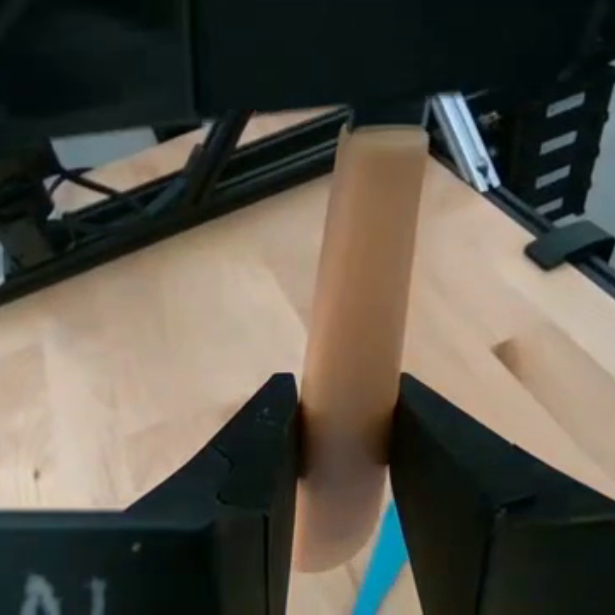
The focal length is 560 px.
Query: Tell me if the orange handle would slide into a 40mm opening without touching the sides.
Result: Yep
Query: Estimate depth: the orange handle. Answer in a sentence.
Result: Seen from the camera, the orange handle lies at a depth of 87mm.
